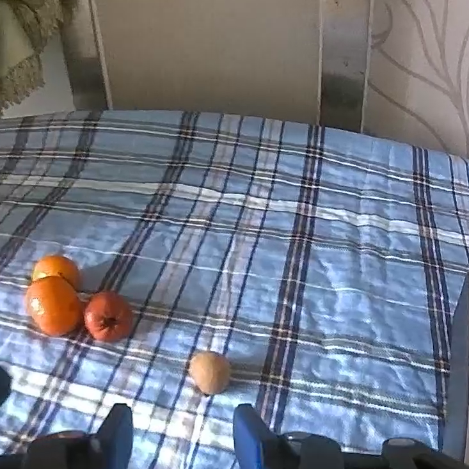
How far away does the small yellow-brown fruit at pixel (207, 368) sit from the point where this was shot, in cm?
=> about 25.9 cm
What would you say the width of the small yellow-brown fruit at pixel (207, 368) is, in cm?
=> about 2.3 cm
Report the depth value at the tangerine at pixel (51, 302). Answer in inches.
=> about 11.4 in
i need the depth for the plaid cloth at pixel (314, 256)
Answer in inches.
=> about 13.5 in
